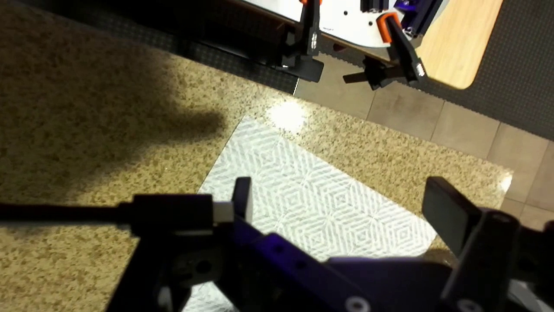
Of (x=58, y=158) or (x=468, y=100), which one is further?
(x=468, y=100)

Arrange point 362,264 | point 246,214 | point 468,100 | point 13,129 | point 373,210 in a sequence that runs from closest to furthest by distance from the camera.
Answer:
point 362,264, point 246,214, point 13,129, point 373,210, point 468,100

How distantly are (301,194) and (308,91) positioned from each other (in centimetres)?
96.2

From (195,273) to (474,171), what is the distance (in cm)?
51.4

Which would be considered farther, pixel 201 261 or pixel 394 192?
pixel 394 192

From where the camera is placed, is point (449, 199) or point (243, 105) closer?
point (449, 199)

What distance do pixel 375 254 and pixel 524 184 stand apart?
1.694m

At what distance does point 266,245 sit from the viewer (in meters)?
0.094

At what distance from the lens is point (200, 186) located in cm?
40.1

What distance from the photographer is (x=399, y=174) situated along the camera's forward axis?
1.538 feet

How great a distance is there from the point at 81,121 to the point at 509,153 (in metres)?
1.915

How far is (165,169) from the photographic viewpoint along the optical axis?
15.24 inches

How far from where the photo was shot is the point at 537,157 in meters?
1.699

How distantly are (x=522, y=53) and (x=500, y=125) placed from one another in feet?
1.166

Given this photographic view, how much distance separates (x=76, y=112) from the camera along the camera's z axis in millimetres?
354

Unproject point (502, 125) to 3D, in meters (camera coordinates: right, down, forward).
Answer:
(1.131, -0.158, 1.607)

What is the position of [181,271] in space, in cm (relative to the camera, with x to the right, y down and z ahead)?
(-3.3, 3.9, 10.8)

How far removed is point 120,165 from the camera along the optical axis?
1.228 feet

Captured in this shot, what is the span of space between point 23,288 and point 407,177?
51.5 cm

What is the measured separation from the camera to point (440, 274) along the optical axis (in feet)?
0.300

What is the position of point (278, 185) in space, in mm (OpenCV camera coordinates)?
(-1, 38, 426)

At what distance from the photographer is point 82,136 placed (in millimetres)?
360

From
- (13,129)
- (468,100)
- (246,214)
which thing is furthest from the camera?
(468,100)
